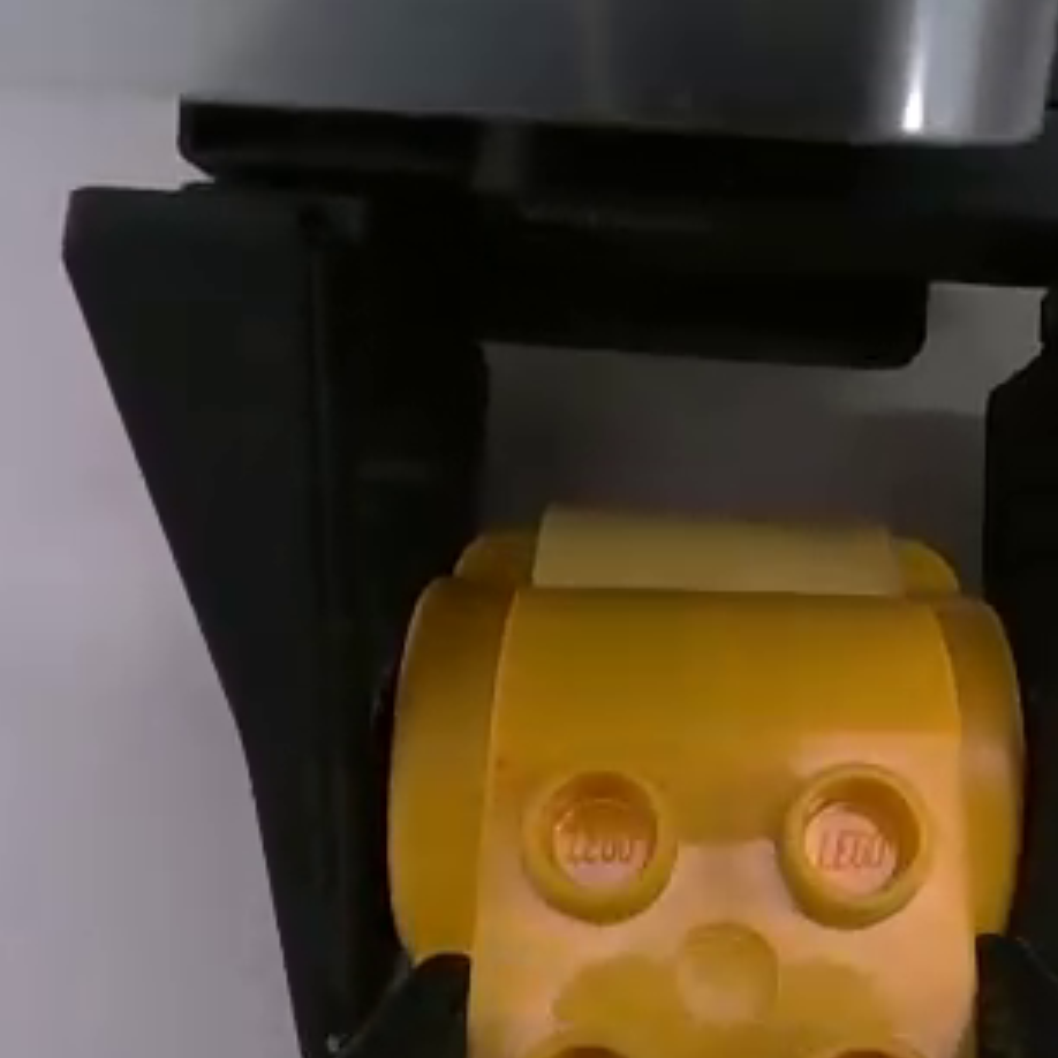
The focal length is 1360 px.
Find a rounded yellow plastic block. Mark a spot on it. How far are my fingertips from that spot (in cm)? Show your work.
Where the fingertips would meet: at (721, 1024), depth ≈ 9.5 cm
Rounded yellow plastic block: at (703, 817), depth ≈ 8.9 cm
Forward = object depth − fingertip depth = 8.9 − 9.5 = -0.6 cm
Right of the fingertips ≈ -0.1 cm
Down from the fingertips ≈ -1.6 cm
Straight-line distance = √(forward² + right² + down²) = √((-0.6)² + (-0.1)² + (-1.6)²) = 1.7 cm
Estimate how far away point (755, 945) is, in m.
0.086
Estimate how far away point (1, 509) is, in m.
0.152
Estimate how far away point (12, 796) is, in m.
0.138
